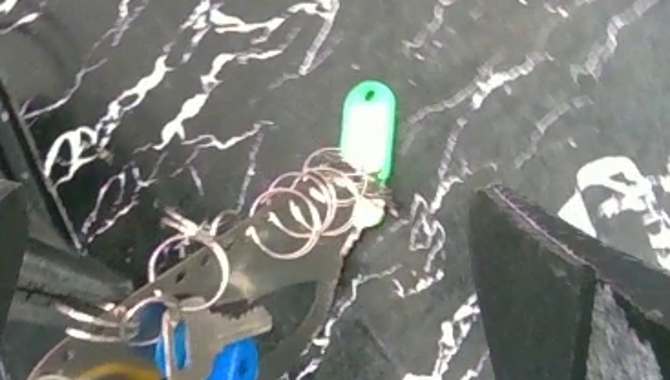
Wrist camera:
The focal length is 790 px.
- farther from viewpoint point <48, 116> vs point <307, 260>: point <48, 116>
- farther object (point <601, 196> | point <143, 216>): point <143, 216>
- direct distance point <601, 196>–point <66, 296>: 18.2 centimeters
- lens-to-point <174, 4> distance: 40.4 centimeters
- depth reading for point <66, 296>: 21.4 centimeters
